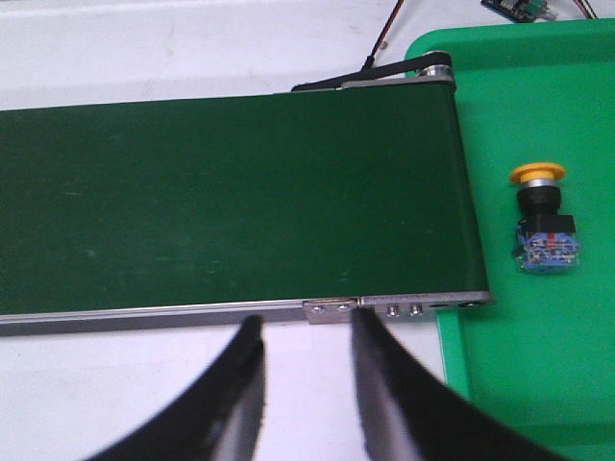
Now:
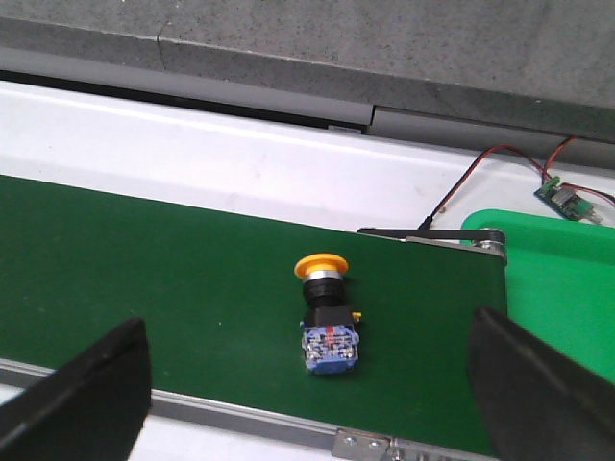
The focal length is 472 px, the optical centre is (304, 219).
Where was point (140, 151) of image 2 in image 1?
[28, 56]
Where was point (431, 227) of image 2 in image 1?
[373, 67]
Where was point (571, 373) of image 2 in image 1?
on the gripper
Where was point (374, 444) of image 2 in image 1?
[342, 307]
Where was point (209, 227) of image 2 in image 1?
[118, 124]
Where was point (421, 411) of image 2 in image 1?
[384, 263]
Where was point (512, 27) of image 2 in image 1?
out of view
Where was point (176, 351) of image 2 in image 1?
[116, 266]
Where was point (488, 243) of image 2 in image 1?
[433, 69]
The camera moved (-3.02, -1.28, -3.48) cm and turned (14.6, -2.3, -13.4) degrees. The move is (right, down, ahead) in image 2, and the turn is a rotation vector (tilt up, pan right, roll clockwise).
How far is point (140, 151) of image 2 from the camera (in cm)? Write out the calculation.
Match in image 1: (28, 56)
Lens distortion: small
With the camera's turn undone = (28, 56) rotated by (-14.6, 2.3, 13.4) degrees = (98, 132)
Shift in x = 98 − 140 = -42 px
Pixels from centre = 98 − 304 = -206 px
Depth = (focal length × move right − pixels from centre × move ahead) / shift = (472 × (-3.02) − (-206) × (-3.48)) / (-42) = (-1425.44 − 716.88) / (-42) = -2142.32 / (-42) = 51.0 cm
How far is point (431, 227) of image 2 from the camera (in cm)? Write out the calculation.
Match in image 1: (373, 67)
Lens distortion: small
With the camera's turn undone = (373, 67) rotated by (-14.6, 2.3, 13.4) degrees = (408, 212)
Shift in x = 408 − 431 = -23 px
Pixels from centre = 408 − 304 = 104 px
Depth = (focal length × move right − pixels from centre × move ahead) / shift = (472 × (-3.02) − 104 × (-3.48)) / (-23) = (-1425.44 − (-361.92)) / (-23) = -1063.52 / (-23) = 46.2 cm
